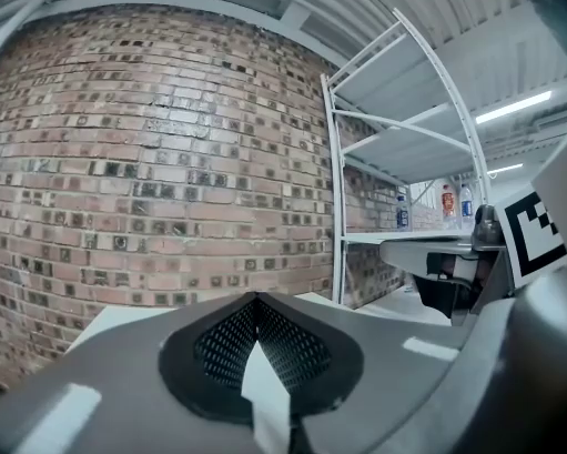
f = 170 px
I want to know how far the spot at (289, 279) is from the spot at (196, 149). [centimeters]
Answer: 64.3
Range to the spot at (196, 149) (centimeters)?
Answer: 52.3
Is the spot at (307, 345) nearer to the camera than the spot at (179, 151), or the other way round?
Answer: spot at (307, 345)
